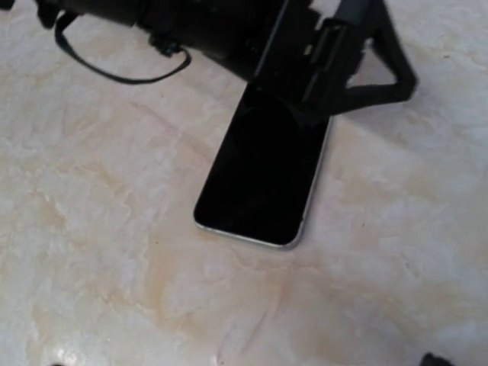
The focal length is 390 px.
Input: How wide do my fingers need to spread to hold the phone at (263, 171), in cm? Digits only.
Output: 7.4
